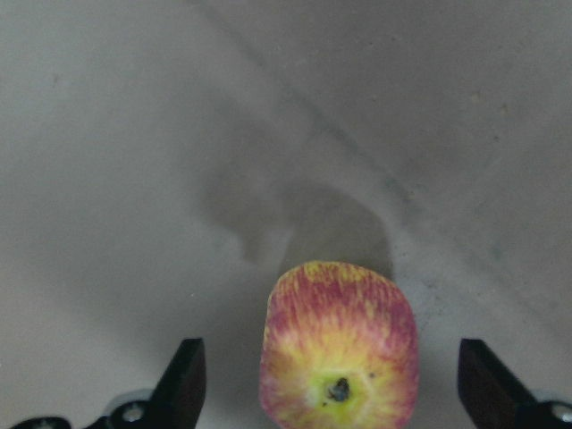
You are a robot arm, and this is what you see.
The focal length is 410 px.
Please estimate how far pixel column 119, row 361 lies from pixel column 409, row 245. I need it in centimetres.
I get 15.5 cm.
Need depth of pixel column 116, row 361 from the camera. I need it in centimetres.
It's about 20.8 cm away.
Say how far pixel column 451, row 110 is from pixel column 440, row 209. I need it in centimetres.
About 4.4 cm, straight-line.
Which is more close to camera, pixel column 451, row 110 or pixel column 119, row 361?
pixel column 451, row 110
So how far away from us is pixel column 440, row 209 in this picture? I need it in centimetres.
Maybe 18.8 cm.
